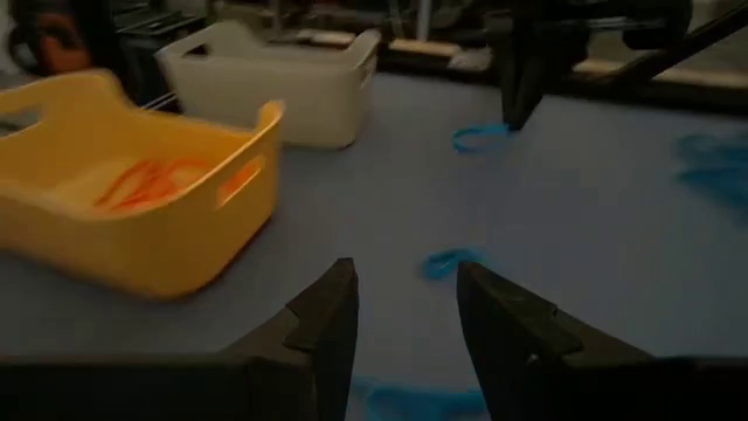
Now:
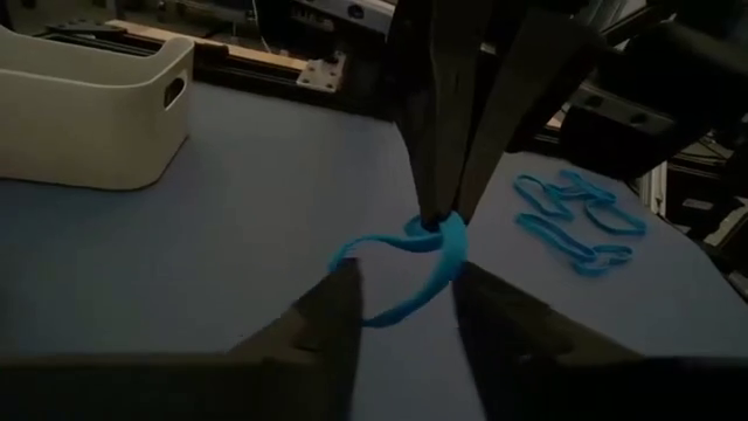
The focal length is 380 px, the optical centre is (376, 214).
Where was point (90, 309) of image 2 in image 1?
[327, 219]
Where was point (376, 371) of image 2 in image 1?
[533, 277]
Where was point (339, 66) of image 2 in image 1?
[485, 49]
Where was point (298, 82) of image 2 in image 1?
[449, 65]
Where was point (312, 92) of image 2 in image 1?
[461, 72]
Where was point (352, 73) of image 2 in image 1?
[501, 50]
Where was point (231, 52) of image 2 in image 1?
[394, 44]
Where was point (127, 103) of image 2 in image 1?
[344, 81]
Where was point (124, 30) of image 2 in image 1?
[311, 38]
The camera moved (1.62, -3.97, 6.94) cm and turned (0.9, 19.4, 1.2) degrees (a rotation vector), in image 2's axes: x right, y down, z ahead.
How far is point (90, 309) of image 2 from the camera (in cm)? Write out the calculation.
Same point in image 1: (327, 219)
Lens distortion: small
With the camera's turn undone = (327, 219) rotated by (-0.9, -19.4, -1.2) degrees = (185, 229)
Shift in x = 185 - 90 = 95 px
Pixels from centre = 185 - 376 = -191 px
Depth = (focal length * move right - pixels from centre * move ahead) / shift = (380 * 1.62 - (-191) * 6.94) / 95 = (615.6 - (-1325.54)) / 95 = 1941.14 / 95 = 20.4 cm
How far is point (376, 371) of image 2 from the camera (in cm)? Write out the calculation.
Same point in image 1: (533, 277)
Lens distortion: small
With the camera's turn undone = (533, 277) rotated by (-0.9, -19.4, -1.2) degrees = (398, 276)
Shift in y = 276 - 371 = -95 px
Pixels from centre = 276 - 214 = 62 px
Depth = (focal length * move down - pixels from centre * move ahead) / shift = (380 * (-3.97) - 62 * 6.94) / (-95) = (-1508.6 - 430.28) / (-95) = -1938.88 / (-95) = 20.4 cm
